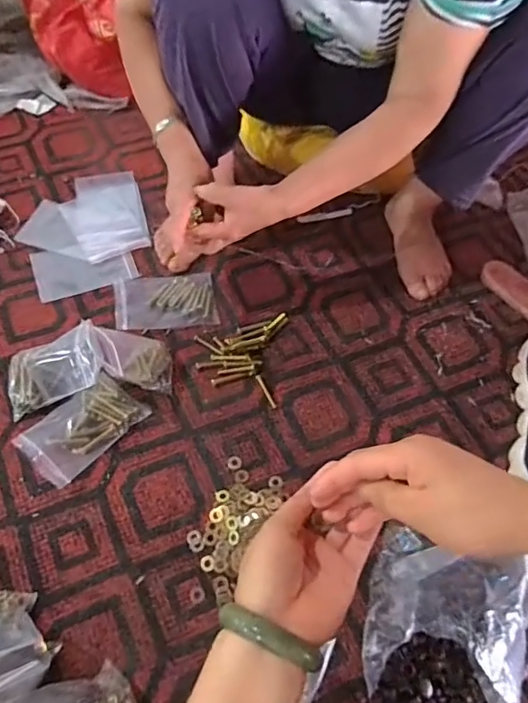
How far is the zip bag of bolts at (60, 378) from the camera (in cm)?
66.2
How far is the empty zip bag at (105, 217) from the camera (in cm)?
85.8
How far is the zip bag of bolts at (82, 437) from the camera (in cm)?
65.7
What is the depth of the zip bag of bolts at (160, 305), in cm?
76.7
